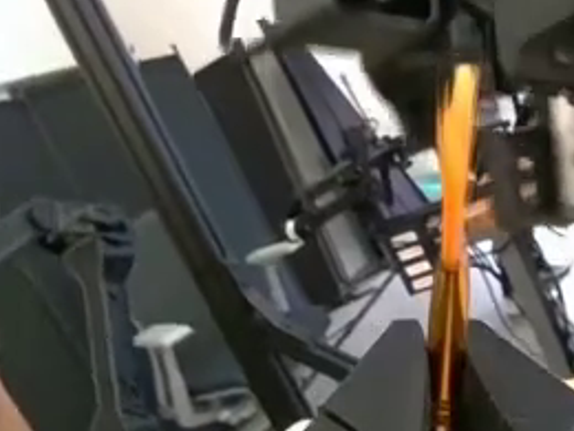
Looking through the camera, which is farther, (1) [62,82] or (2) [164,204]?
(1) [62,82]

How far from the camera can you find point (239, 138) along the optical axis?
12.169 feet

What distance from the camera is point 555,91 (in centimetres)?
21.9

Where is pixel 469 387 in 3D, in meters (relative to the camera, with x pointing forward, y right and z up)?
(0.086, 0.023, -0.021)

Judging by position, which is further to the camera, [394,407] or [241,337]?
[241,337]

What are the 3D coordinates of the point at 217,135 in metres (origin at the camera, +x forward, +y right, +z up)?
(3.672, -0.329, 0.395)

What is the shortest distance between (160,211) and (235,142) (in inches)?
120.97

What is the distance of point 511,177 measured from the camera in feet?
0.738

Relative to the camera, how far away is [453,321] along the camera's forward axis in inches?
3.81

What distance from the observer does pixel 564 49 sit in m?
0.203

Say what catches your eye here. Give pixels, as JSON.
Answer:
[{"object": "thin orange-handled brush", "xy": [451, 242]}]

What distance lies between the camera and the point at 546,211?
0.729 ft

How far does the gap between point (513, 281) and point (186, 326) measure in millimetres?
1269

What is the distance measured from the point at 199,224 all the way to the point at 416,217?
1.264 m

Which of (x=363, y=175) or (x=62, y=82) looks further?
(x=62, y=82)

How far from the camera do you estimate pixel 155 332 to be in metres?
2.504

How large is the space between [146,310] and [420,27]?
97.59 inches

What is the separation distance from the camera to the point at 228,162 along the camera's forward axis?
3.641 metres
